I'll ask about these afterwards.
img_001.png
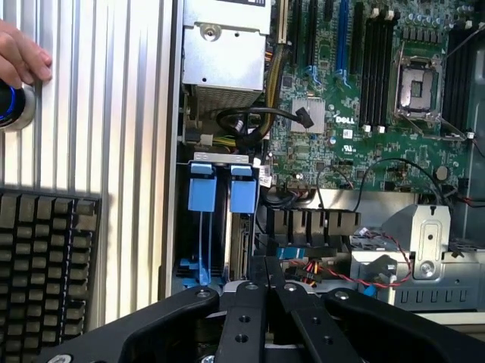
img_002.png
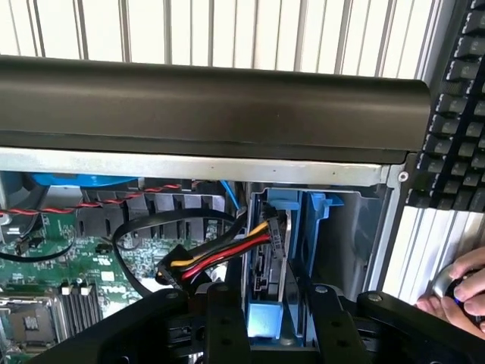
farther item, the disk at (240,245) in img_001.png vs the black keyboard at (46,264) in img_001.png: the black keyboard
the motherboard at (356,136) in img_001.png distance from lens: 40.3 cm
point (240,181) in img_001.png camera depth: 24.5 cm
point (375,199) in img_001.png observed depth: 42.3 cm
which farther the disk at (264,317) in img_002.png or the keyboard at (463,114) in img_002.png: the keyboard
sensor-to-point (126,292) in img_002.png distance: 34.1 cm
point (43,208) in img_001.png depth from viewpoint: 34.1 cm
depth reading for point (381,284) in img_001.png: 28.5 cm
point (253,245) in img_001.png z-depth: 26.0 cm
